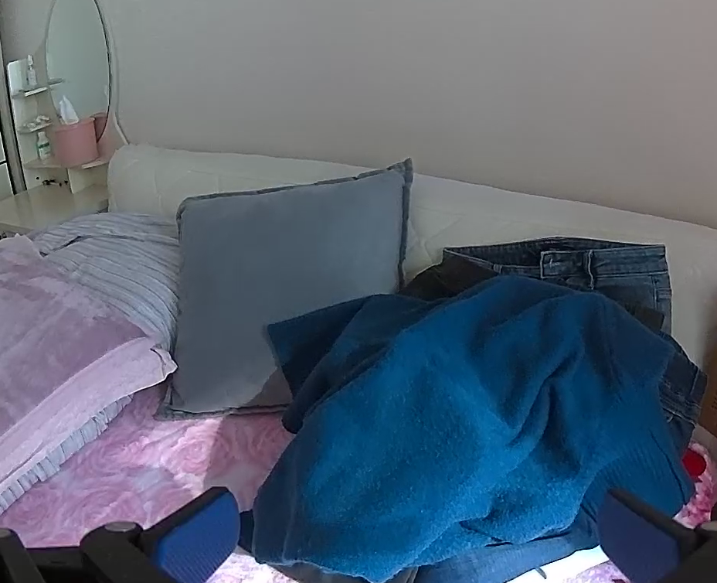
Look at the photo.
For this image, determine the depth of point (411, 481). around 51 cm
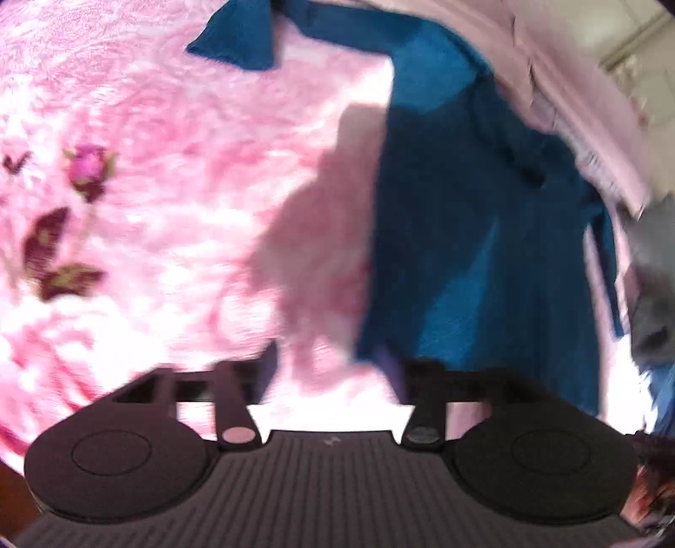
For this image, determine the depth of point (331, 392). around 19 cm
